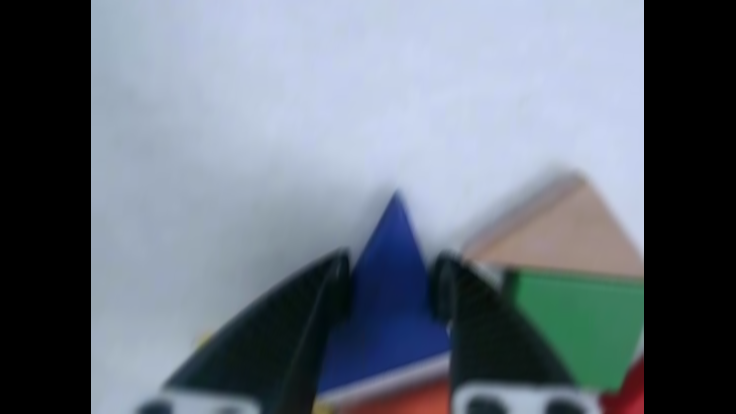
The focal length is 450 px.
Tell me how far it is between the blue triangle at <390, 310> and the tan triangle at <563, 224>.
About 48 mm

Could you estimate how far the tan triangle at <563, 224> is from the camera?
About 102 mm

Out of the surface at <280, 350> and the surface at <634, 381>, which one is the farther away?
The surface at <634, 381>

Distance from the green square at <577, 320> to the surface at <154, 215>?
About 106 mm

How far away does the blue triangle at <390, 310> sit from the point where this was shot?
About 119 mm

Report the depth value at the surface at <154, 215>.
About 113 mm

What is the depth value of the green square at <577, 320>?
About 110 mm

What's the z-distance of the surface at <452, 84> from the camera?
About 97 mm

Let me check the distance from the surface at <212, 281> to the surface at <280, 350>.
About 37 mm

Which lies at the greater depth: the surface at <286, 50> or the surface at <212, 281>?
The surface at <212, 281>

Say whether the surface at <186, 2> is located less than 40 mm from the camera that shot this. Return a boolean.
False

